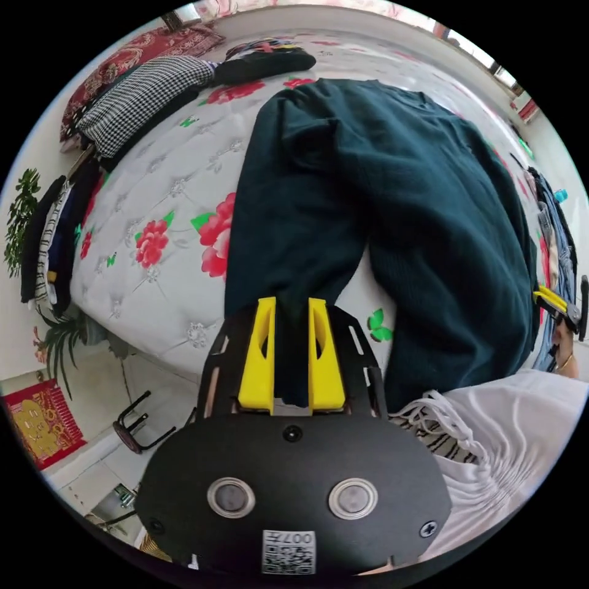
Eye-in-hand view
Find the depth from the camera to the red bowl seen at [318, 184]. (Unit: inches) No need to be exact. I can't find the red bowl in this picture.
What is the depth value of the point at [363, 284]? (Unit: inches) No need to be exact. The camera depth at the point at [363, 284] is 7 inches.
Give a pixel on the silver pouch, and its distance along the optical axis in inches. I can't see the silver pouch here.
